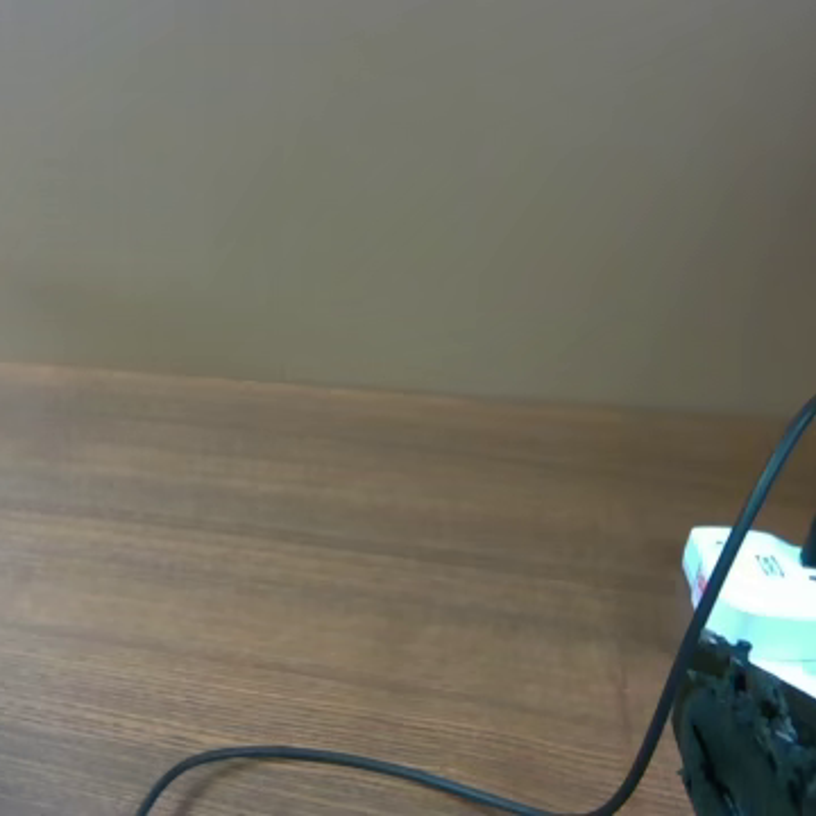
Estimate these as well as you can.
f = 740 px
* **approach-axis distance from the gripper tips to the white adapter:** 17.2 cm
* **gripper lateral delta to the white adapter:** right by 20.2 cm
